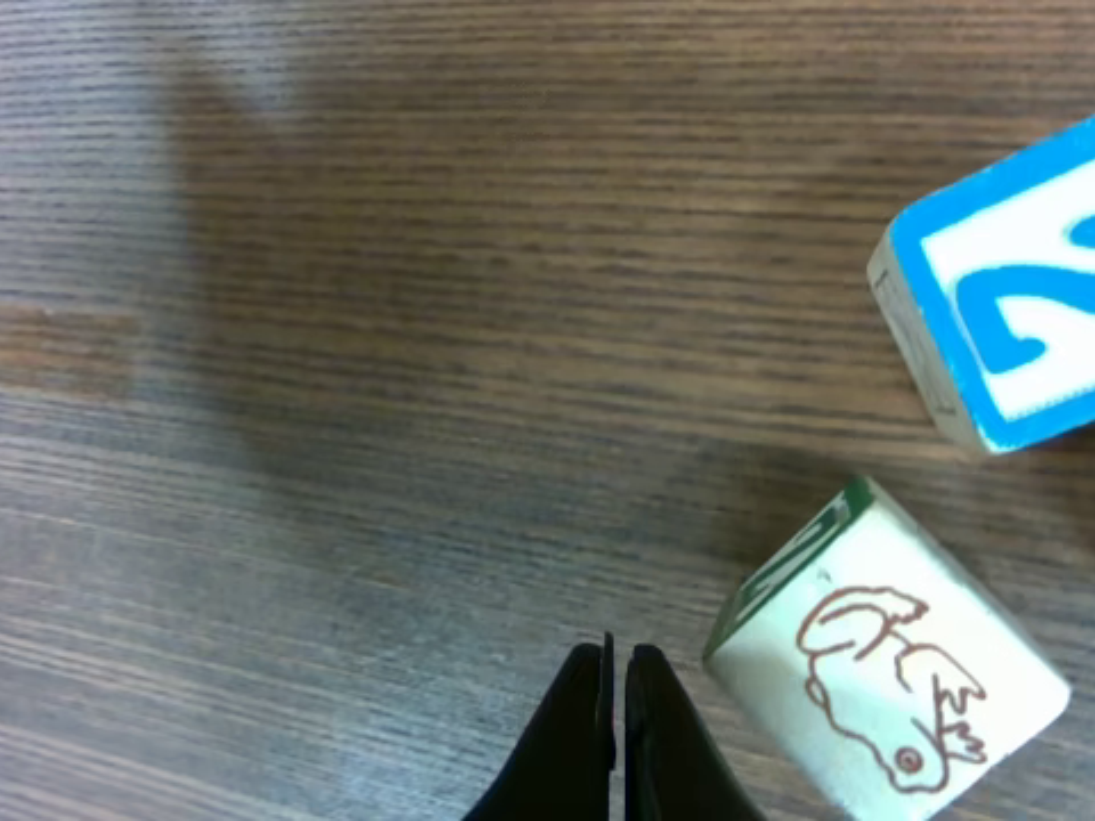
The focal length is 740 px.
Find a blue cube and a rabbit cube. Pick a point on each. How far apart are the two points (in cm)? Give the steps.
Blue cube: at (1082, 272), depth ≈ 7.8 cm
Rabbit cube: at (888, 671), depth ≈ 8.3 cm
Offset across the image ≈ 4.8 cm
Depth offset = 8.3 − 7.8 = 0.5 cm
Straight-line distance = √(offset across the image² + depth offset²) = √(4.8² + 0.5²) = 4.8 cm
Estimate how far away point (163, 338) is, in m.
0.145
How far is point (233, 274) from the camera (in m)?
0.141
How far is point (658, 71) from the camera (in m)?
0.119
